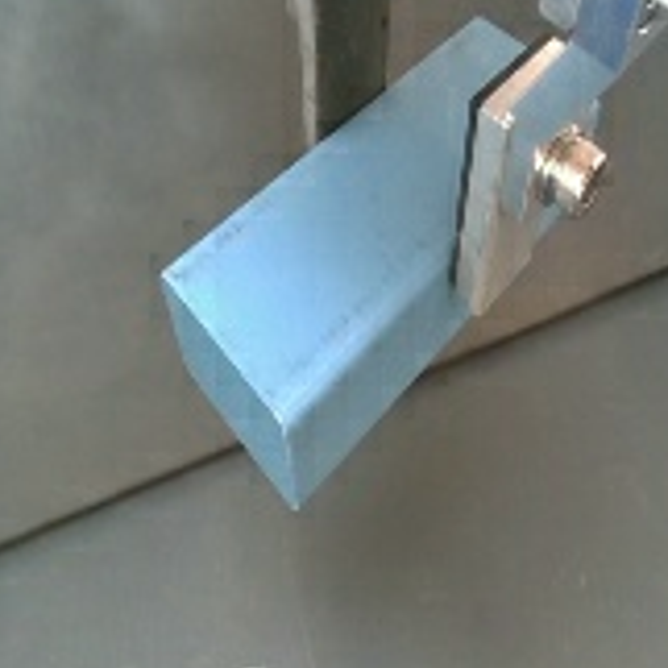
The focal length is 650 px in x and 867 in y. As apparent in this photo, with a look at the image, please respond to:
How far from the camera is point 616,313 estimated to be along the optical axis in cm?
30.5

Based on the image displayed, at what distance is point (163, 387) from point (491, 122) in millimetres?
190

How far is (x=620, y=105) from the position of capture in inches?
11.29

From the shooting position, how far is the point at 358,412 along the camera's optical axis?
136 millimetres

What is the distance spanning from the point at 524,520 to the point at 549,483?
0.68 inches

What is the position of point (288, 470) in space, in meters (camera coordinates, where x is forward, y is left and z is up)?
(0.129, 0.009, -0.020)

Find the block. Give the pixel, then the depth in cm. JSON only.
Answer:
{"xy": [334, 304], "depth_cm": 13.4}

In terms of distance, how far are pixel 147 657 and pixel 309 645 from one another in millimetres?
61

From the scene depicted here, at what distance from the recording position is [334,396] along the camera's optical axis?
129 mm

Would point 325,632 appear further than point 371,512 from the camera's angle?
No

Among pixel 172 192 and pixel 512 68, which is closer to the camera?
pixel 512 68

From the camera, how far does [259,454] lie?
13.7 centimetres

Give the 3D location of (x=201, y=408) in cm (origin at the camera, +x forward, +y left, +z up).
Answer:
(27.4, 5.5, -2.3)

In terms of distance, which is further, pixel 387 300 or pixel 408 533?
pixel 408 533

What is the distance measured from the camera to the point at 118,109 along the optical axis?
25.2 cm

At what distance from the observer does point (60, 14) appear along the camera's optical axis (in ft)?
0.803

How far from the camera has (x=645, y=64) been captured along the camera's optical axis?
0.286 m

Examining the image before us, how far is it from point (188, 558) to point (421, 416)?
10.7 centimetres
